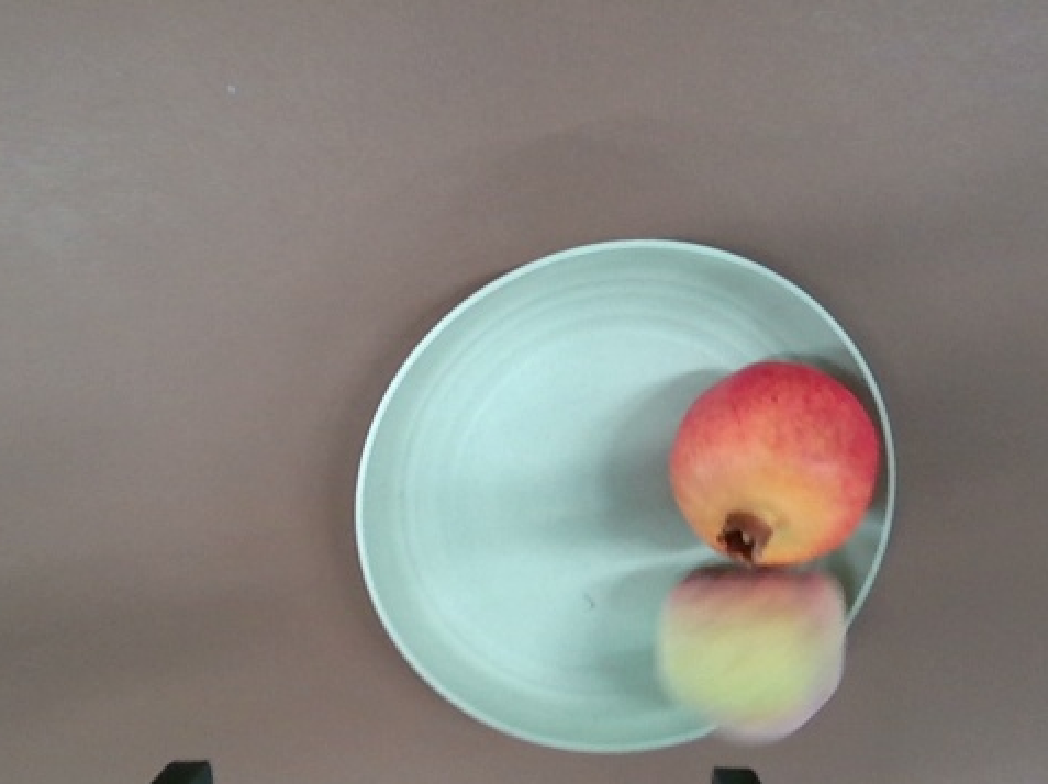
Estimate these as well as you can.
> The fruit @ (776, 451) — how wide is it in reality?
7.5 centimetres
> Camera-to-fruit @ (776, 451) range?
29.9 centimetres
